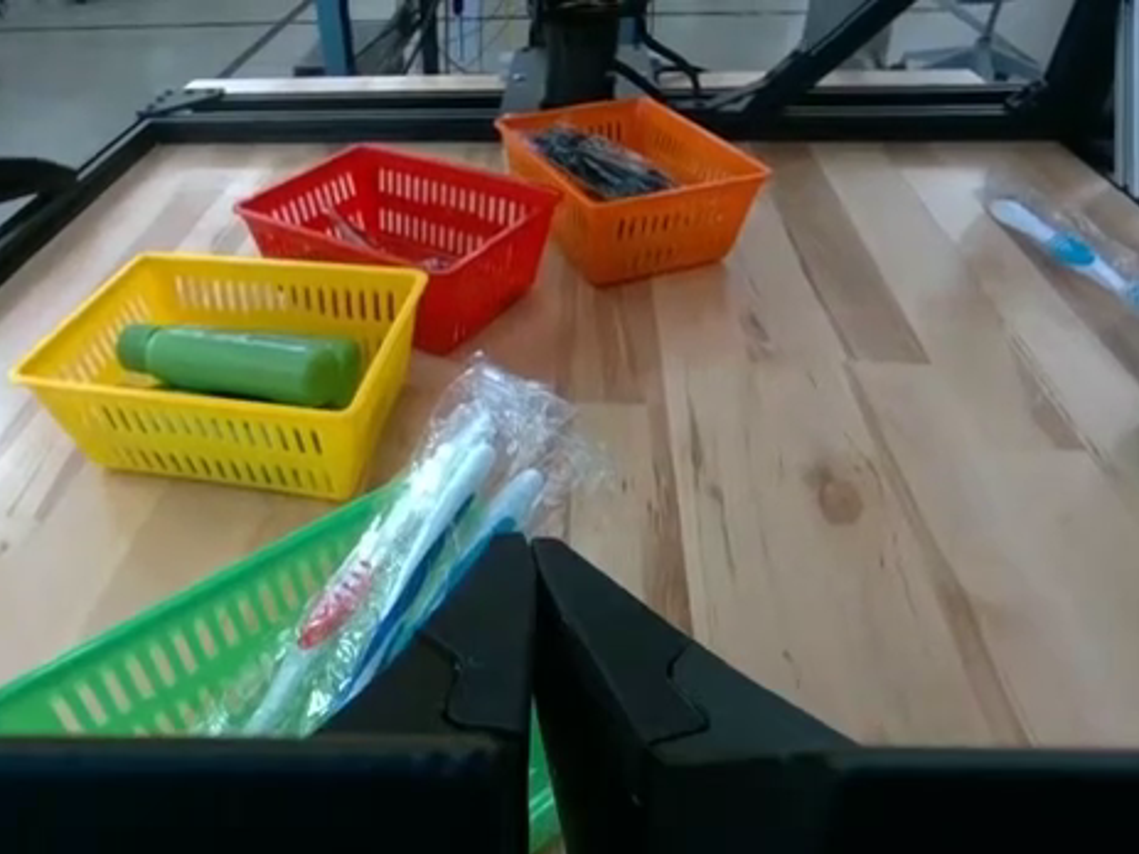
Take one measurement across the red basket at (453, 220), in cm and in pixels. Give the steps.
Physical size: about 16.4 cm
Edge pixels: (253, 196), (530, 283)
Size in the image = sqrt((530 - 253)^2 + (283 - 196)^2) = 290 px
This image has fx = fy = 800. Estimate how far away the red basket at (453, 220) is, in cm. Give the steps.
Distance = focal length * physical size / size in the image = 800 * 16.4 / 290 = 45.2 cm
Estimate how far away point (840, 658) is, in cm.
26.8
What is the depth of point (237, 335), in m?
0.345
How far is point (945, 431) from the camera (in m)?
0.351
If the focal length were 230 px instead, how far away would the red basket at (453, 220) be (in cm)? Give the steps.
Distance = focal length * physical size / size in the image = 230 * 16.4 / 290 = 13.0 cm
